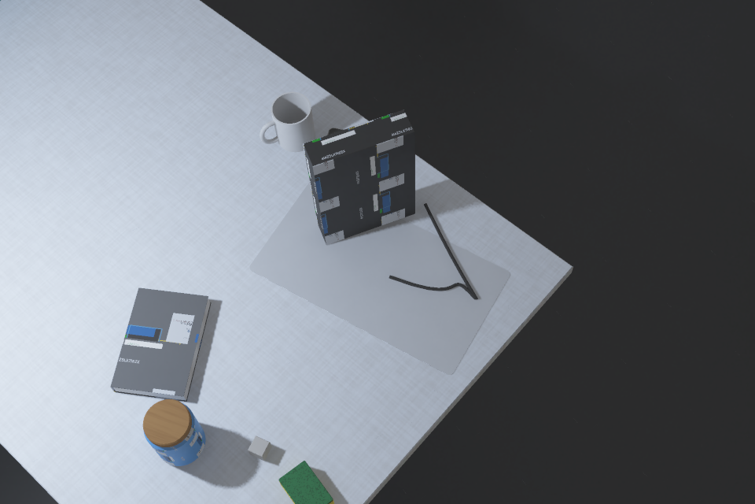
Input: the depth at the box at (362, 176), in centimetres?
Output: 178 centimeters from the camera.
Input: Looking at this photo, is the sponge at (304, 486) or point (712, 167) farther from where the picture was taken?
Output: Point (712, 167) lies farther out.
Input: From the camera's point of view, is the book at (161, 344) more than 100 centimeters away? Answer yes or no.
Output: Yes.
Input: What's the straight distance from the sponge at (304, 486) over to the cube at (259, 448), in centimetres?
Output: 11 centimeters
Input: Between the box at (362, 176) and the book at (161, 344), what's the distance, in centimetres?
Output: Around 49 centimeters, point to point.
